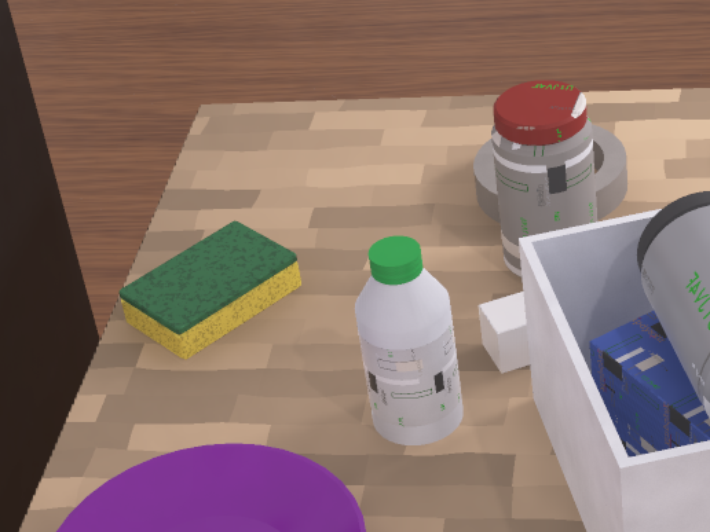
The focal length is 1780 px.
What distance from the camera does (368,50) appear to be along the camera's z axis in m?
2.797

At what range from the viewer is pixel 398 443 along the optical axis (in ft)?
3.496

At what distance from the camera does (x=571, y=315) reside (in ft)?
3.426

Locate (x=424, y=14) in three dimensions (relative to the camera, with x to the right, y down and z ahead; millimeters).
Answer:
(112, -405, 2867)

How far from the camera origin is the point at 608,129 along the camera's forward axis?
4.315ft

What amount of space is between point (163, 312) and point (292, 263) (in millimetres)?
95

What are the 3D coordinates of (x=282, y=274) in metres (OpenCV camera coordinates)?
(-0.048, 0.006, 1.188)

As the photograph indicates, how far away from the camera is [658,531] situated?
88.0cm

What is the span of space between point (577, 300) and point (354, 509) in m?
0.180

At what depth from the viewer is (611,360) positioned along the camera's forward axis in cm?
98.8

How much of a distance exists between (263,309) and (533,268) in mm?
258

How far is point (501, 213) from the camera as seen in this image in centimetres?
116.1

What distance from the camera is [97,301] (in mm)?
2344

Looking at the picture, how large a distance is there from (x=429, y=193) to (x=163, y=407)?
27.5cm

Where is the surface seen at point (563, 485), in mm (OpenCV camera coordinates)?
(119, 126, 1019)

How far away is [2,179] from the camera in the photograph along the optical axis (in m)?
1.394

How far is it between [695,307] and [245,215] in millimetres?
456
